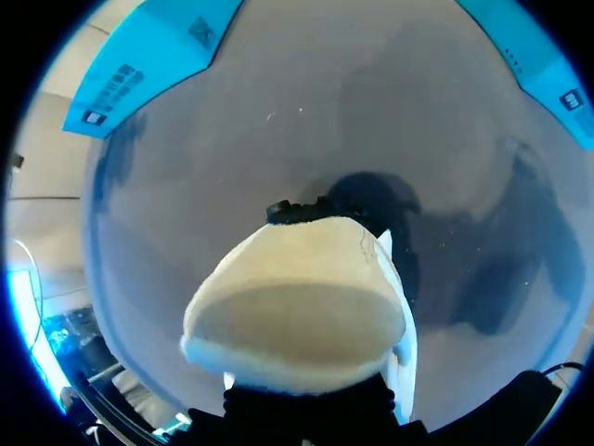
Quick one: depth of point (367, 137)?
roughly 12.9 centimetres
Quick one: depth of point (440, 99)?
roughly 11.4 centimetres
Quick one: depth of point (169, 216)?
roughly 16.7 centimetres
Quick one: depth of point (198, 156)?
roughly 15.6 centimetres
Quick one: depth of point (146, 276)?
roughly 18.3 centimetres
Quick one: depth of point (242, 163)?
roughly 14.8 centimetres
